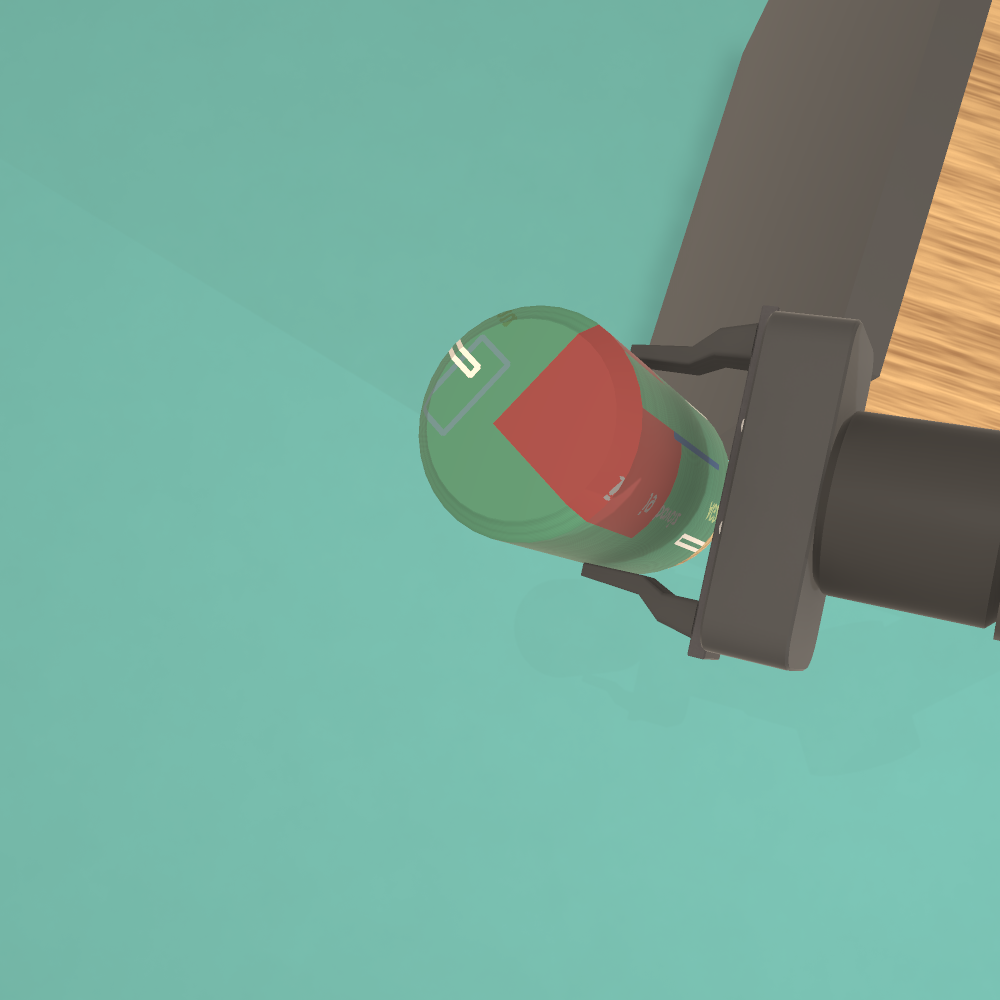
Q1. Could you check which is nearer to the camera, the jar at (569, 445) or the spot at (497, 279)? Answer in a sentence.
A1. The jar at (569, 445) and the spot at (497, 279) differ in depth, and the closer of them is the jar at (569, 445).

Q2. How far are the spot at (666, 975) and the jar at (569, 445) from each other? Answer in a sentence.
A2. The actual distance between the spot at (666, 975) and the jar at (569, 445) is close to 113.8 cm.

Q3. distance from the spot at (944, 470) to the spot at (716, 66)? Answer in a sentence.
A3. A string stretched from the spot at (944, 470) to the spot at (716, 66) would measure 120.2 cm.

Q4. Let me know how far beyond the spot at (944, 470) the spot at (716, 66) sits along the viewing direction. Answer in a sentence.
A4. Seen from the camera, the spot at (716, 66) lies further off than the spot at (944, 470) by about 106.9 cm.

